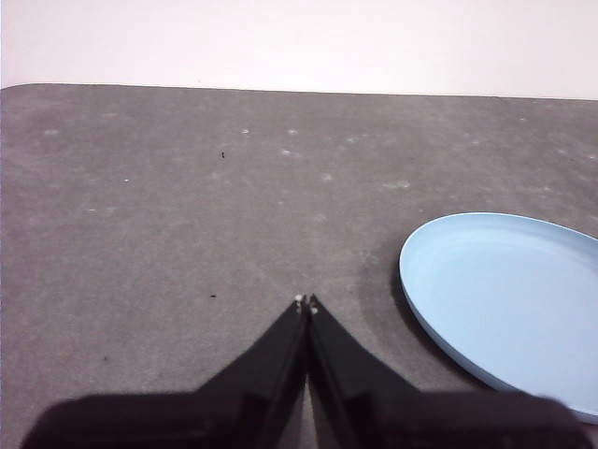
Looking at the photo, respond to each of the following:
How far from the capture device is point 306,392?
0.776ft

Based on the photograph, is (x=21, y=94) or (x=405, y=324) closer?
(x=405, y=324)

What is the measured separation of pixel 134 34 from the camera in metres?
0.67

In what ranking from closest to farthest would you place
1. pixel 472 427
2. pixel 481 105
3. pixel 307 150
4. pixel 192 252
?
pixel 472 427, pixel 192 252, pixel 307 150, pixel 481 105

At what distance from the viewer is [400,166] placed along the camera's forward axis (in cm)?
51.2

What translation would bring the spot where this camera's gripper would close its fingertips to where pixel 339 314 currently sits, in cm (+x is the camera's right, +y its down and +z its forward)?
(2.3, 3.5, 16.1)

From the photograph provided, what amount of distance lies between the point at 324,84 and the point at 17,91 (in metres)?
0.48

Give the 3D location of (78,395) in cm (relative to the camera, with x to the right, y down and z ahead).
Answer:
(-12.2, 9.1, 22.8)

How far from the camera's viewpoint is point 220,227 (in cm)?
37.1

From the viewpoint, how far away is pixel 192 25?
2.201ft

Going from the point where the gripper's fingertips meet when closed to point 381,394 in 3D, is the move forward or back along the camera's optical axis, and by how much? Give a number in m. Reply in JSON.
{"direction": "back", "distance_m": 0.075}

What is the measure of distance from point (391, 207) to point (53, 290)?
0.979 feet

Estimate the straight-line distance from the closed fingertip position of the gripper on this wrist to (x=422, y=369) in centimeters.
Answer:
15.9

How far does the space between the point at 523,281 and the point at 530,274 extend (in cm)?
1.2

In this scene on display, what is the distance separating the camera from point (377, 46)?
28.64 inches

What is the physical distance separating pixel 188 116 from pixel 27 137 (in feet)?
0.64

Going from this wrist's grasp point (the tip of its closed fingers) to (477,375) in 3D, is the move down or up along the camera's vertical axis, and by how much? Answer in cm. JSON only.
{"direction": "down", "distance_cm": 5.8}

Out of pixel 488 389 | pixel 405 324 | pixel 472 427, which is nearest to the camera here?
pixel 472 427

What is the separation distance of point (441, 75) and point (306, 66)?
24.7 centimetres

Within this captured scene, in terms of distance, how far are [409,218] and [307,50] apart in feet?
1.41

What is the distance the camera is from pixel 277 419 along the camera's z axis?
8.0 centimetres

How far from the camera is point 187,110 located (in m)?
0.62

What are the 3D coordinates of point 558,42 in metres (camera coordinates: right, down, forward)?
(0.454, -0.329, 0.767)

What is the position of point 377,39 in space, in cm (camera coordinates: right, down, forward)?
(12.2, -31.4, 72.2)

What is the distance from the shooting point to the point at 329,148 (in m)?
0.54

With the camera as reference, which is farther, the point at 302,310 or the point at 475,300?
the point at 475,300

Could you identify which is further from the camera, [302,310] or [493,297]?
[493,297]
